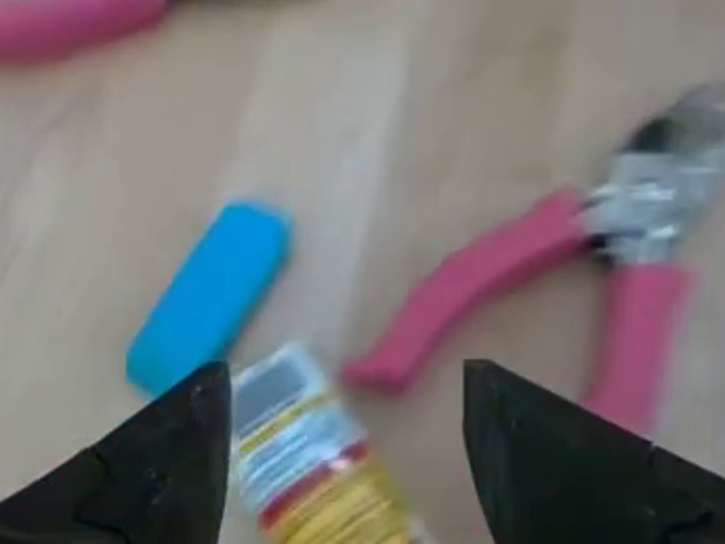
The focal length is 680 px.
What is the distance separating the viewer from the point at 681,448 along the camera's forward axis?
0.170m

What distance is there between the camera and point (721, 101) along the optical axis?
206mm

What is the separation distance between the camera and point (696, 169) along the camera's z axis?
7.35 inches

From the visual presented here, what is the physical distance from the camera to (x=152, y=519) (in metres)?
0.063

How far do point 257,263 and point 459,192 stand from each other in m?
0.061

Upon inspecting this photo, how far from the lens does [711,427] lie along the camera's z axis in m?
0.172

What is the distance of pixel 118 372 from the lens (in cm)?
17.4

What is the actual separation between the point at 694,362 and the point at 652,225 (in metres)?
0.035

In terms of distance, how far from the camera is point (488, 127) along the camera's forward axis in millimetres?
204

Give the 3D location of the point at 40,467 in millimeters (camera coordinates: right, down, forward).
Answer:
(-82, 50, 165)

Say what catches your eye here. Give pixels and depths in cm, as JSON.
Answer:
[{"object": "light-blue eraser", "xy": [211, 290], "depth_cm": 17.1}, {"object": "yellow-and-white packet", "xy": [341, 509], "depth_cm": 14.2}]

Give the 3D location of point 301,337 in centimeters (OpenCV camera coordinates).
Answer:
(-1.7, 1.7, 17.9)

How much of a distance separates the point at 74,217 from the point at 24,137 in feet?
0.117

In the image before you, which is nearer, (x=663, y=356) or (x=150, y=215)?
(x=663, y=356)

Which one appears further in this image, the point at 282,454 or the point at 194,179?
the point at 194,179

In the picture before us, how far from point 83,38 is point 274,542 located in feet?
0.544

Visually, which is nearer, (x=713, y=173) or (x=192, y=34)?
(x=713, y=173)

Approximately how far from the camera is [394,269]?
18.6 cm
